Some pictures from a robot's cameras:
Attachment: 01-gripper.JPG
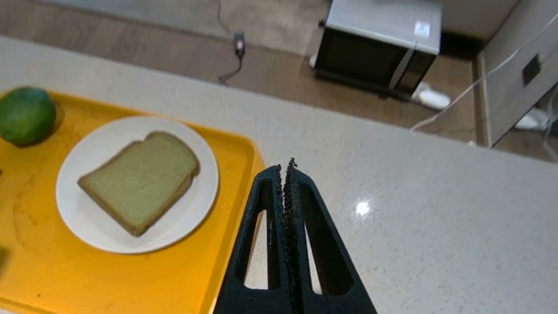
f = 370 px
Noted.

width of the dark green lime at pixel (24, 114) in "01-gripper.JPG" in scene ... 8.1 cm
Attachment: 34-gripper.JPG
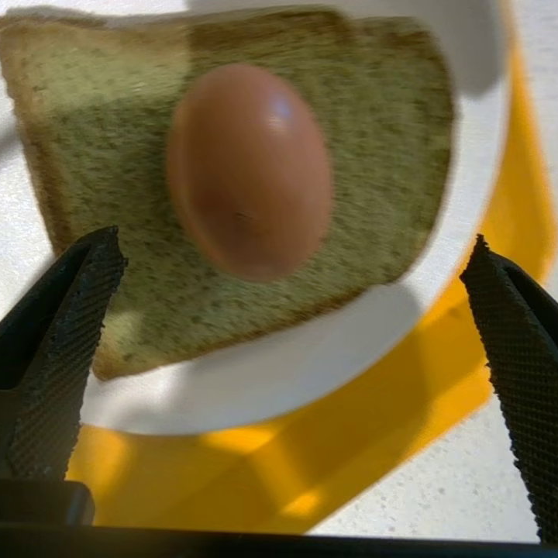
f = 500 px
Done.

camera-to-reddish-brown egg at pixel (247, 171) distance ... 12.3 cm
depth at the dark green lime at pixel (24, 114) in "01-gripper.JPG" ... 47.9 cm
